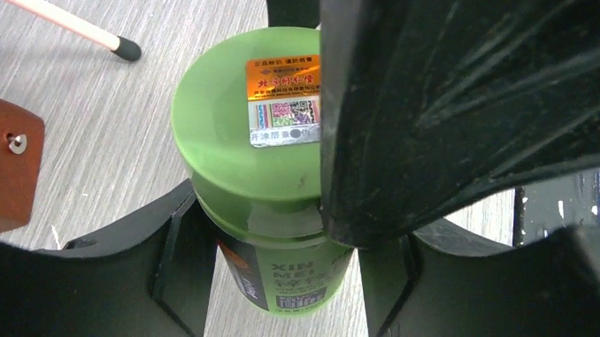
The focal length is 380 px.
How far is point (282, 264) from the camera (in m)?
0.097
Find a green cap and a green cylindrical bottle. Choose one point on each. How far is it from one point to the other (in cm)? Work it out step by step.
Green cap: at (257, 188), depth ≈ 7.2 cm
Green cylindrical bottle: at (244, 111), depth ≈ 8.0 cm
Offset in the image plane ≈ 1.5 cm
Depth offset = 8.0 − 7.2 = 0.8 cm
Distance = √(offset in the image plane² + depth offset²) = √(1.5² + 0.8²) = 1.7 cm
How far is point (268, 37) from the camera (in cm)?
9.7
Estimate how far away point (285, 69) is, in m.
0.087
